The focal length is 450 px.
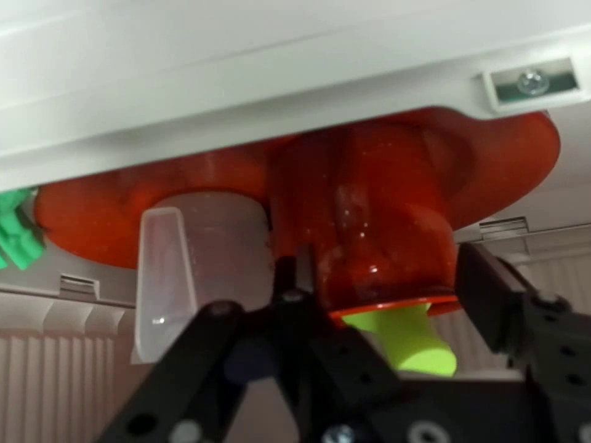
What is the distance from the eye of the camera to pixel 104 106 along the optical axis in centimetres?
12.9

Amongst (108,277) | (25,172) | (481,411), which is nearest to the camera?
(481,411)

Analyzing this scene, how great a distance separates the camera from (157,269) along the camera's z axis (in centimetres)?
19.3

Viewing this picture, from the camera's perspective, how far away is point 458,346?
0.353 m

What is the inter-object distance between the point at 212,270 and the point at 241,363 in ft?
0.297

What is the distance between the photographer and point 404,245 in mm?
167

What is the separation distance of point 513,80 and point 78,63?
120mm

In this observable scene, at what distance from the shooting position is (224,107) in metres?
0.121

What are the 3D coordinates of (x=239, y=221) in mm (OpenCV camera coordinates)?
(-28, 0, 222)

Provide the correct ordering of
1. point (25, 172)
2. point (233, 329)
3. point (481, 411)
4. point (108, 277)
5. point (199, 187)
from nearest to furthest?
1. point (481, 411)
2. point (233, 329)
3. point (25, 172)
4. point (199, 187)
5. point (108, 277)

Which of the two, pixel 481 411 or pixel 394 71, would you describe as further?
pixel 394 71

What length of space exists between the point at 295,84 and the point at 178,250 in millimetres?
103

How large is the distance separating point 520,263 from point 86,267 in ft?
1.027

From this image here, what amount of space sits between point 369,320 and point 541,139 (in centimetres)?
10.7

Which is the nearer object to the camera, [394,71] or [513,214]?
[394,71]

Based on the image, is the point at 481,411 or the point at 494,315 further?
the point at 494,315

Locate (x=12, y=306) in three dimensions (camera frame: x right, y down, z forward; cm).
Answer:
(-14.0, 4.2, 22.7)

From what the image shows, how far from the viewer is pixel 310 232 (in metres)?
0.181

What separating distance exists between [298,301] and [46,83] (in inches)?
3.85

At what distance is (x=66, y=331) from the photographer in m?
0.266

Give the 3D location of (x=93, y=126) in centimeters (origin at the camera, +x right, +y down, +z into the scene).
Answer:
(-5.7, -2.7, 12.9)

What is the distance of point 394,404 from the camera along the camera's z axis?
7.8 cm

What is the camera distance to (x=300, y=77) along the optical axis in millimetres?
117
